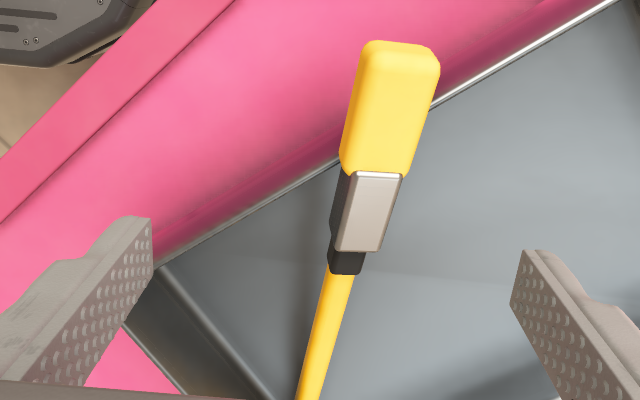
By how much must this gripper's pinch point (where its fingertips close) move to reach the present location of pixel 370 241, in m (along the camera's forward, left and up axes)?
(0.073, -0.018, 0.001)

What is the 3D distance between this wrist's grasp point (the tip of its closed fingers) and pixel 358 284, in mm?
164

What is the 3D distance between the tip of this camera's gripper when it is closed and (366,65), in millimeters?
74

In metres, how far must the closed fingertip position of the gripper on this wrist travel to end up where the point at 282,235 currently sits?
0.151

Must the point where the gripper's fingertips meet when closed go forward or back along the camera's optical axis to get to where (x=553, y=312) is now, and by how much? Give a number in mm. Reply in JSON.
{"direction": "back", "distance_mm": 27}

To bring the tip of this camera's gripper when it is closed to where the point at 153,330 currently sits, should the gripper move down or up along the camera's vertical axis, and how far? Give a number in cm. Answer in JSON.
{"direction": "down", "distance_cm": 5.2}

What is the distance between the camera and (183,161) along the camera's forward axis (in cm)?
30.1

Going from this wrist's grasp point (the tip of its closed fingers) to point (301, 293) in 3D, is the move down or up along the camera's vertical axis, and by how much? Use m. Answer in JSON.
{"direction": "down", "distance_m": 0.039}

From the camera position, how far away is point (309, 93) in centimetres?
28.3

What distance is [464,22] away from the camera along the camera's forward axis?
26.6cm

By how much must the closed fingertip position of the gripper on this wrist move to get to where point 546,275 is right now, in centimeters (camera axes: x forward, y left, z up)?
(-1.9, -5.7, -0.2)

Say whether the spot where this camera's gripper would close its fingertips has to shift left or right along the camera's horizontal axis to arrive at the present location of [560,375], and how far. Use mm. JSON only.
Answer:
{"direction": "right", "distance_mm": 54}

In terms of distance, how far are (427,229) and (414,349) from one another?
3.35 inches

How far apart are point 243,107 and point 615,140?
0.654 feet

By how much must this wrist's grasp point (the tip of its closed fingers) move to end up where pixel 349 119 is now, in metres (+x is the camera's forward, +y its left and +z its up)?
(0.046, -0.007, 0.051)

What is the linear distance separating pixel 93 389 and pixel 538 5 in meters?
0.256

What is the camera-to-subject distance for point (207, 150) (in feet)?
0.977

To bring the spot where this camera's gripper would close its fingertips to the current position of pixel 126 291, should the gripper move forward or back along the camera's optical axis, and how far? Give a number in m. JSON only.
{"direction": "back", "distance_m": 0.021}

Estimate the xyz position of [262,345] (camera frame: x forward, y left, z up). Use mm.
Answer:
(343, 37, -94)

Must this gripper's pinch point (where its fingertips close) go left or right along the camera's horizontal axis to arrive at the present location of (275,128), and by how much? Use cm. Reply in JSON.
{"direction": "left", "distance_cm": 2.9}
